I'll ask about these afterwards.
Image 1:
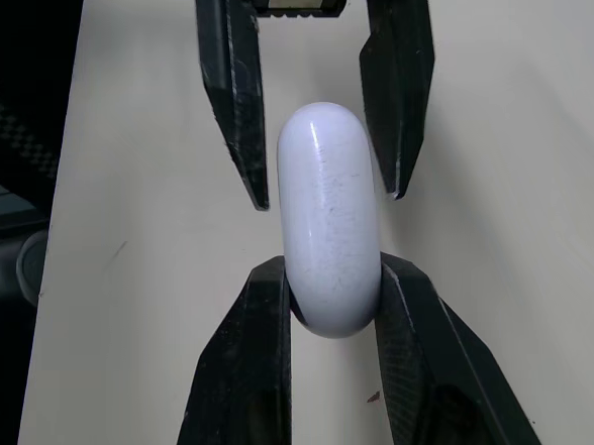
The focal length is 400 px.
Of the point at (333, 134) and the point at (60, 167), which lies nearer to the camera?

point at (333, 134)

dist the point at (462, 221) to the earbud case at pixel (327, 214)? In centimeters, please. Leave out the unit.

14.3

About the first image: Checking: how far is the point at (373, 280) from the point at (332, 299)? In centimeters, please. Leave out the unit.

0.9

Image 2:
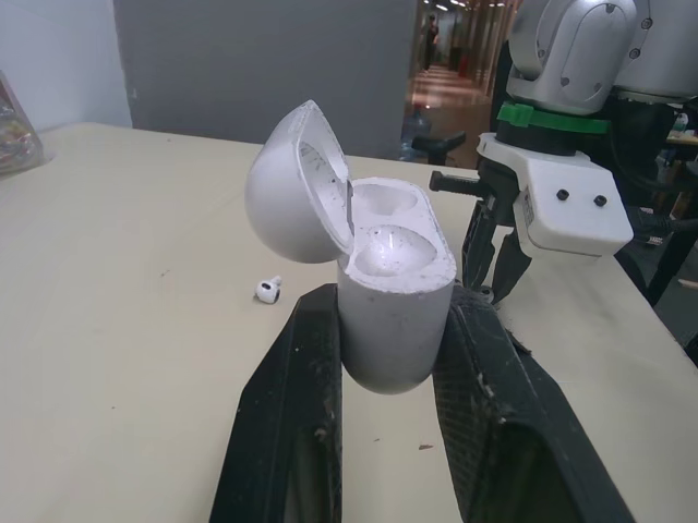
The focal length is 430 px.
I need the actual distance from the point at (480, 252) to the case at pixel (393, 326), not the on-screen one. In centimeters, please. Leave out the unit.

21.8

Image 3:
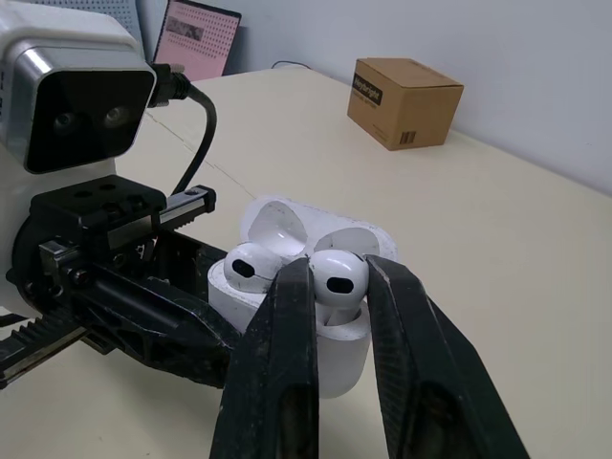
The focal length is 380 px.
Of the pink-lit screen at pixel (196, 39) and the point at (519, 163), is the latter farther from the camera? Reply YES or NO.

NO

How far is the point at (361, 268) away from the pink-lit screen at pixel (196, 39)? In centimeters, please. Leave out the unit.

108.8

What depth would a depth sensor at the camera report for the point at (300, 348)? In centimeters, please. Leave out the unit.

6.3

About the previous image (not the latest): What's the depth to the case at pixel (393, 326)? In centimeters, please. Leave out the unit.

7.2

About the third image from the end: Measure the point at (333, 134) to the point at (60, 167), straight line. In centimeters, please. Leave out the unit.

19.8

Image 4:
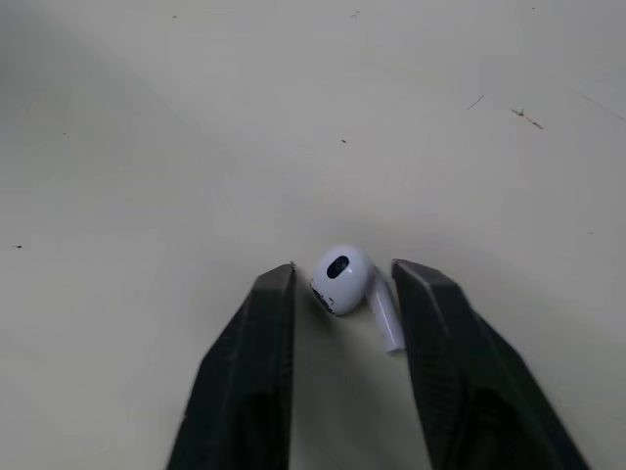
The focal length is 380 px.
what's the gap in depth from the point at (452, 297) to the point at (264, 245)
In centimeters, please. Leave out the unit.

3.1

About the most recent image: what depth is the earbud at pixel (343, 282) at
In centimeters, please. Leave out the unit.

9.4

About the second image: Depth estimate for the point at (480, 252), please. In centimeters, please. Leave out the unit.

27.6

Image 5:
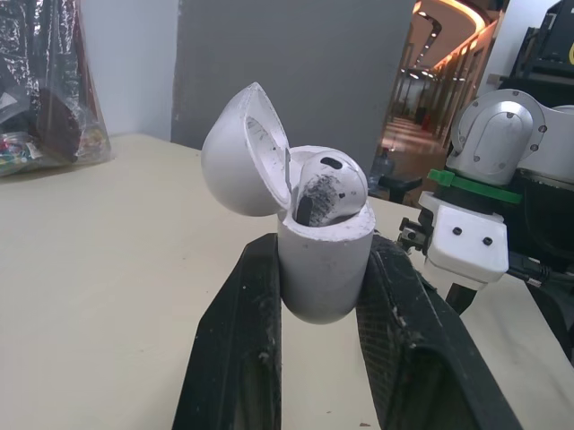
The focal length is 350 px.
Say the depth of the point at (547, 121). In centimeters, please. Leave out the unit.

23.4

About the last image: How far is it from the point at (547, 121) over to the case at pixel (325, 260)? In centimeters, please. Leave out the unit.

24.4

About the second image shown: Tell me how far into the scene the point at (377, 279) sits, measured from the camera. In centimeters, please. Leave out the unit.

7.1

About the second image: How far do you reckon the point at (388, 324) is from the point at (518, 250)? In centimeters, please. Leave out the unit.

20.2

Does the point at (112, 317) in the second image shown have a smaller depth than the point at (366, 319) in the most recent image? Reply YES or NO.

NO

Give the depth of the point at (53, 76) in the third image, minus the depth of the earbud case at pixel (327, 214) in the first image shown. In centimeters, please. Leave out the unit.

2.3

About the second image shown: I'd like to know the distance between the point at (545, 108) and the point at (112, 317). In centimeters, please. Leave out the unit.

28.0

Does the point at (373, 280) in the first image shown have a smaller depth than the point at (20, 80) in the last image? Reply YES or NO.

YES

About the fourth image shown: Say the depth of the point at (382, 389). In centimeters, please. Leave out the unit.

9.1

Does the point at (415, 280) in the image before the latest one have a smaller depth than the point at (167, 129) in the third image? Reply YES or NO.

YES

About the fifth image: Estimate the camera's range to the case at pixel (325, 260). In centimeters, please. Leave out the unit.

6.9

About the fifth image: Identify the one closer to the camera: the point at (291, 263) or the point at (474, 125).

point at (291, 263)

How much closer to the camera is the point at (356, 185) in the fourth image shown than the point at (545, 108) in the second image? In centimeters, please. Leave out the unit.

11.7

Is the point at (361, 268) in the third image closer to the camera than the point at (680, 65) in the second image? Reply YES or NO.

YES

